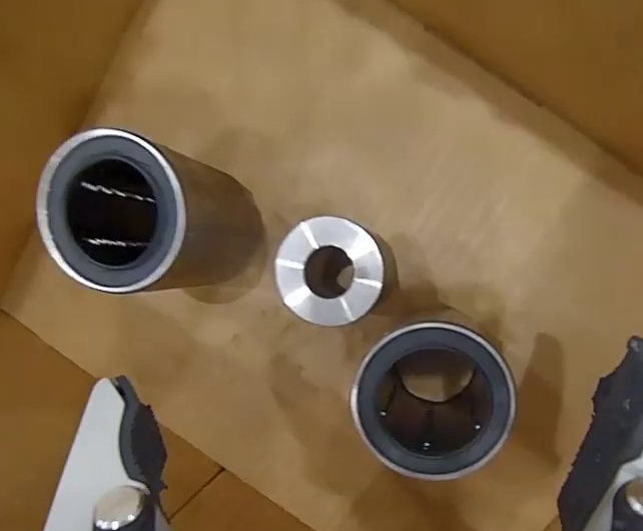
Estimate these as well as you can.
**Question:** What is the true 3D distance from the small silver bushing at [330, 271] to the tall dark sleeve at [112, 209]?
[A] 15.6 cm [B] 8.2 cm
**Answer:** B

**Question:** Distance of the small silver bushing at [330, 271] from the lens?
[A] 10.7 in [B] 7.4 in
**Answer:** B

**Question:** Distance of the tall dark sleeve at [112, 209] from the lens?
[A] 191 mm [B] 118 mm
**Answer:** A

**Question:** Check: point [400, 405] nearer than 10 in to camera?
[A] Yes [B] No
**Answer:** A

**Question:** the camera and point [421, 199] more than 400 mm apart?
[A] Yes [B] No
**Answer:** B

